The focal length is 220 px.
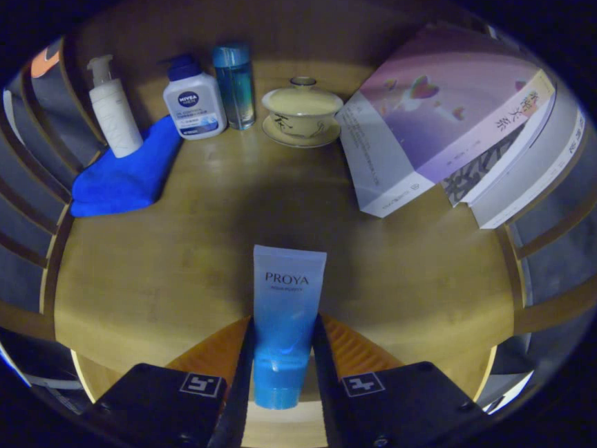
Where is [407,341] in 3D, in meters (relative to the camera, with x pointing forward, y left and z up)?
(0.130, -0.084, -0.101)

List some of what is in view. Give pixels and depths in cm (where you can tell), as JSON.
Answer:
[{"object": "blue tube", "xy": [285, 317], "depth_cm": 11.4}, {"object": "lidded cup", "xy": [301, 110], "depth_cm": 17.6}, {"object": "blue cloth", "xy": [126, 172], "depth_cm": 18.3}, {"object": "white bottle", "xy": [194, 102], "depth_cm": 17.9}, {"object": "pump bottle", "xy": [114, 110]}, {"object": "wooden countertop", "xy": [164, 275], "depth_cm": 15.1}]

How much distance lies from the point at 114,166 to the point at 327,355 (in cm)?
30.5

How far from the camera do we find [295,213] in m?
0.18

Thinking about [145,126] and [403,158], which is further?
[145,126]

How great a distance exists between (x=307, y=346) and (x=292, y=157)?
0.20 m

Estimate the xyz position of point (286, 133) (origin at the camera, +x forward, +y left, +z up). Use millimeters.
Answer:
(205, 11, 103)

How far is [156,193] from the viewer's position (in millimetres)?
187

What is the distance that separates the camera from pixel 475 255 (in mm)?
168

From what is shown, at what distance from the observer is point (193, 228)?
17.4cm

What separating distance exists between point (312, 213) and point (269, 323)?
0.354 feet

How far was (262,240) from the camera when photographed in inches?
6.74

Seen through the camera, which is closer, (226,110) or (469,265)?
(469,265)

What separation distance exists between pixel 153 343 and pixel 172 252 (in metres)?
0.09

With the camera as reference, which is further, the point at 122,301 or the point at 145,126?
the point at 145,126

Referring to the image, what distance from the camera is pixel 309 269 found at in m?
0.12

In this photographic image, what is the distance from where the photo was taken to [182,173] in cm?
20.8

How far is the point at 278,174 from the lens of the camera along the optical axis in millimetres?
208
